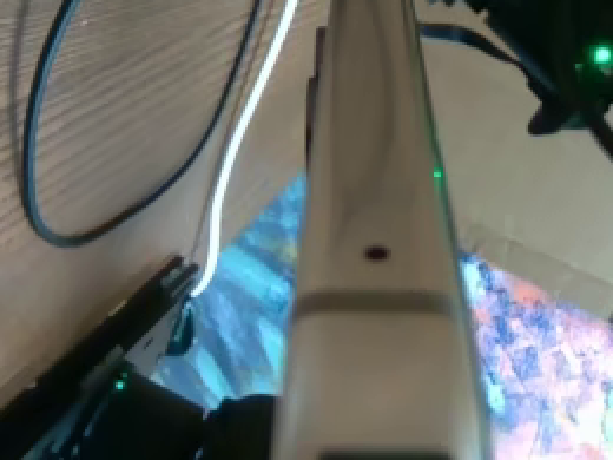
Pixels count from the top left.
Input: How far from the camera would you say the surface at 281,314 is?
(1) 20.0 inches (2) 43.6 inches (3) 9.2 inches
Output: 2
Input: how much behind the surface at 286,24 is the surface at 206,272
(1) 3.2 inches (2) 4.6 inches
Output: 2
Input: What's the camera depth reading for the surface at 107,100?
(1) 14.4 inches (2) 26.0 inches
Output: 1
